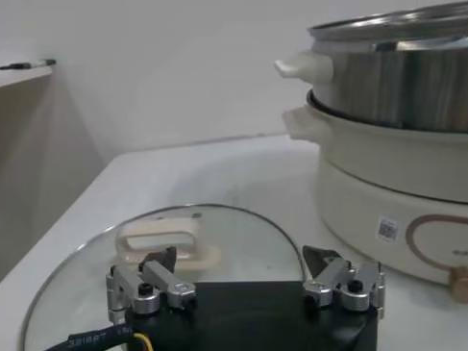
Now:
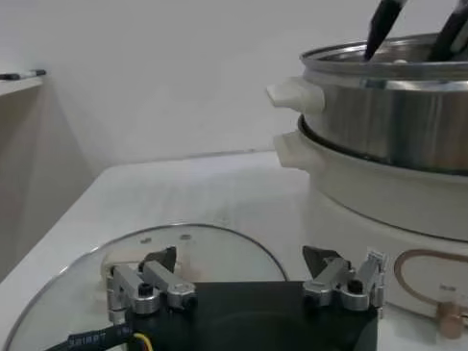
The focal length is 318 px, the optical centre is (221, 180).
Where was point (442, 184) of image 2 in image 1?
[455, 145]
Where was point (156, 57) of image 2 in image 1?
[163, 41]
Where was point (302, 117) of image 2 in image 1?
[311, 92]
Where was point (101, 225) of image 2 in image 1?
[114, 207]
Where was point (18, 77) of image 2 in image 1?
[29, 66]
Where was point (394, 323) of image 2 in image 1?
[407, 291]
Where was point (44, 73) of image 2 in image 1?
[54, 62]
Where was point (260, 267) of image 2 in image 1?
[272, 245]
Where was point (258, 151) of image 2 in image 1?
[268, 134]
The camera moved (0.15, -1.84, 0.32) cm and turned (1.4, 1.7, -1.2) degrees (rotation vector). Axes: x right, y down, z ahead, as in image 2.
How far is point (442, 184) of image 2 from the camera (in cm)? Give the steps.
Match in image 1: (455, 145)
Lens distortion: small
Without the rotation = (455, 145) rotated by (-1.4, -1.7, 1.2) degrees = (441, 158)
Parallax in y = 158 − 184 = -26 px
Pixels from centre = 158 − 180 = -22 px
Depth = (focal length × move down − pixels from centre × move ahead) ÷ parallax = (318 × (-1.84) − (-22) × 0.32) ÷ (-26) = (-585.12 − (-7.04)) ÷ (-26) = -578.08 ÷ (-26) = 22.2 cm
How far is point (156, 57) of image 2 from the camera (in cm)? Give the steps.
Match in image 1: (163, 41)
Lens distortion: small
Without the rotation = (163, 41) rotated by (-1.4, -1.7, 1.2) degrees = (157, 48)
Parallax in y = 48 − 57 = -9 px, too small to triangulate
Depth by eye ≈ 62.7 cm
